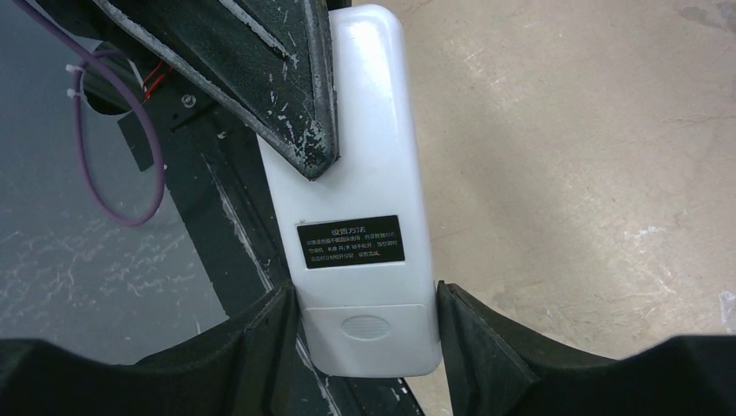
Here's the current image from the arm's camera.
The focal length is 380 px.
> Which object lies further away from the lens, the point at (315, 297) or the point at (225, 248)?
Measured from the camera, the farther of the point at (315, 297) and the point at (225, 248) is the point at (225, 248).
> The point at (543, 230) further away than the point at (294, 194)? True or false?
True.
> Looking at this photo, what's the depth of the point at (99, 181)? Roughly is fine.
The camera sees the point at (99, 181) at a depth of 386 millimeters.
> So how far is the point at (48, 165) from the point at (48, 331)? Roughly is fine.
The estimated distance from the point at (48, 331) to the point at (48, 165) is 173 millimeters.
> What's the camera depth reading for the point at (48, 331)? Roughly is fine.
Looking through the camera, the point at (48, 331) is about 371 millimeters away.
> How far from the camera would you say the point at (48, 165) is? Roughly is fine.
From the viewpoint of this photo, the point at (48, 165) is 399 millimeters away.
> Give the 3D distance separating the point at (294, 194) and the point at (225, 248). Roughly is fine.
Between the point at (294, 194) and the point at (225, 248), the distance is 256 millimeters.
